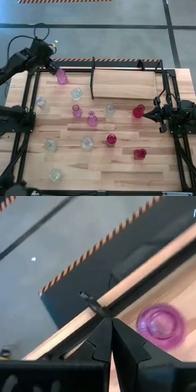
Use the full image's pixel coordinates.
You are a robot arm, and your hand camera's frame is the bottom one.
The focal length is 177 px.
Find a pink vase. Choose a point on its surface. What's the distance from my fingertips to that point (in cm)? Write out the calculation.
Where the fingertips would meet: at (113, 326), depth ≈ 11.0 cm
Pink vase: at (160, 322), depth ≈ 21.1 cm
Forward = object depth - fingertip depth = 21.1 - 11.0 = 10.1 cm
Right of the fingertips ≈ 6.6 cm
Down from the fingertips ≈ 1.3 cm
Total distance = sqrt(forward^2 + right^2 + down^2) = sqrt(10.1^2 + 6.6^2 + 1.3^2) = 12.1 cm
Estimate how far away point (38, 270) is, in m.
1.46
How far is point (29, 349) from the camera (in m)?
1.30
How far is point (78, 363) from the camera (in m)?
0.04
